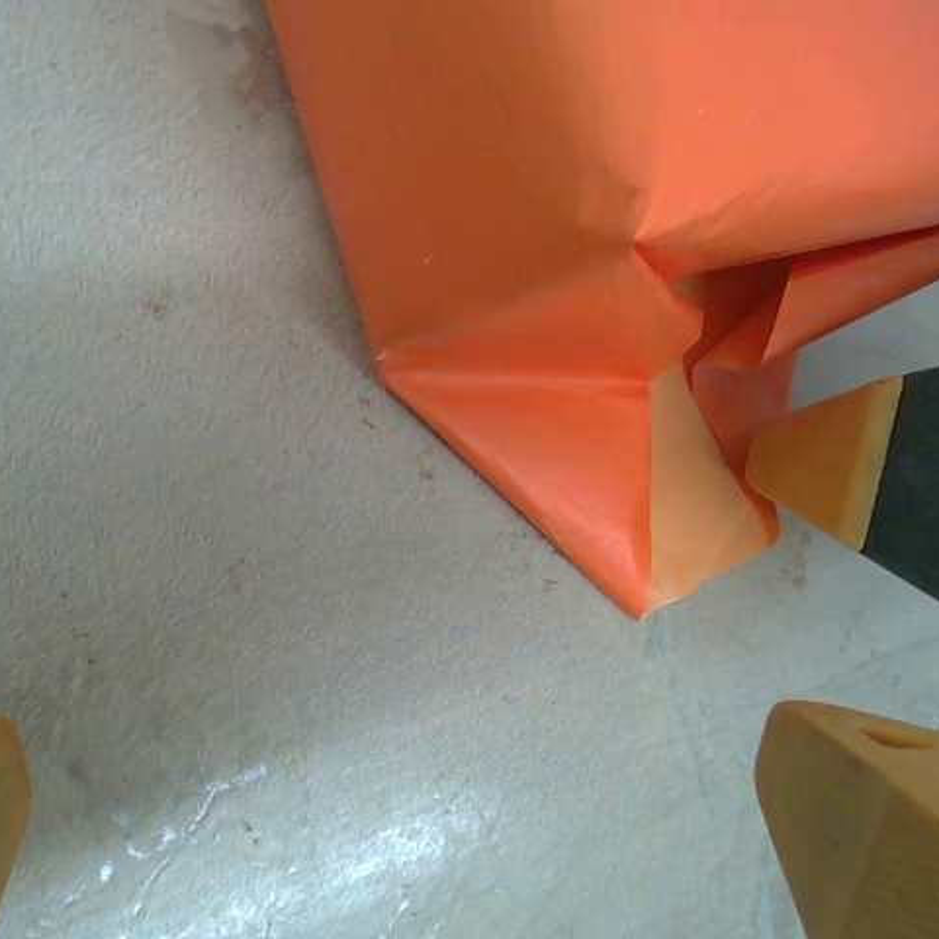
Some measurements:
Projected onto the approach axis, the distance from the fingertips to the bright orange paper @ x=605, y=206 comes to 2.3 centimetres.
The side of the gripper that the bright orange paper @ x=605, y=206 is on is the right.
